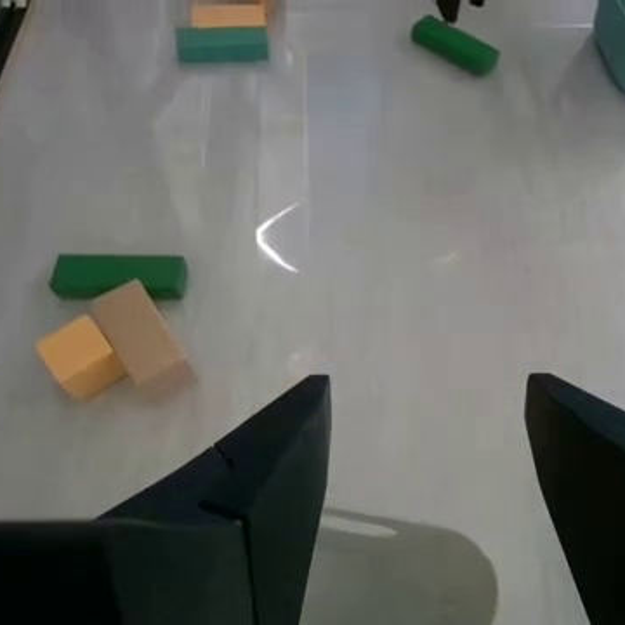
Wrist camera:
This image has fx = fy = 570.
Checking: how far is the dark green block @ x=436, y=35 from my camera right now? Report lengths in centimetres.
47.7 centimetres
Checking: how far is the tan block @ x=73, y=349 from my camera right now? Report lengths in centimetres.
29.2 centimetres
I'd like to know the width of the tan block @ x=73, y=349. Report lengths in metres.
0.031 metres
